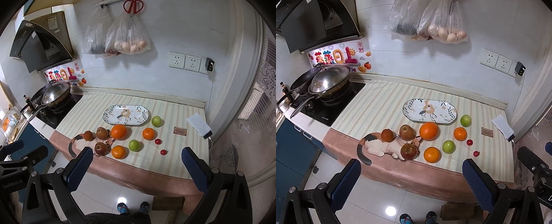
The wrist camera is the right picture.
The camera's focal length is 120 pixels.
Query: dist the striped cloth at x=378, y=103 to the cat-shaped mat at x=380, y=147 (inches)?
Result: About 11.2 in
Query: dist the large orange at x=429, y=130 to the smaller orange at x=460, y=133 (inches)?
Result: About 5.7 in
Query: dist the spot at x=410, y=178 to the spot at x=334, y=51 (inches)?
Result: About 40.9 in
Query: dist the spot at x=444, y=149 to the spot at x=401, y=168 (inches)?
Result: About 7.5 in
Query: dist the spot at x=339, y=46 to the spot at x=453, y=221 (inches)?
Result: About 70.5 in
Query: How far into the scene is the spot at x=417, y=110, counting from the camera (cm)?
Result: About 65.0 cm
